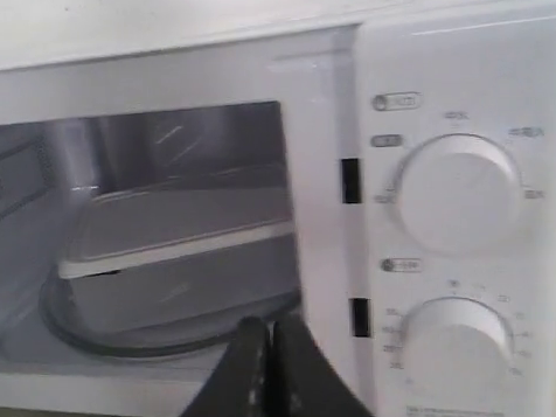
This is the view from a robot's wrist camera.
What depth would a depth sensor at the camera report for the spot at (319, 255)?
28.8 centimeters.
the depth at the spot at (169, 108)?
28.4 centimeters.
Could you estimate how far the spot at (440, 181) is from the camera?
22.5 centimeters.
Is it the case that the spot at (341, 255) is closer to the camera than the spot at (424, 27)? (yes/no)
No.
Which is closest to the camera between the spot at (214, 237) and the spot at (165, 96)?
The spot at (165, 96).
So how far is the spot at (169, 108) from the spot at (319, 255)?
10.4 centimeters.
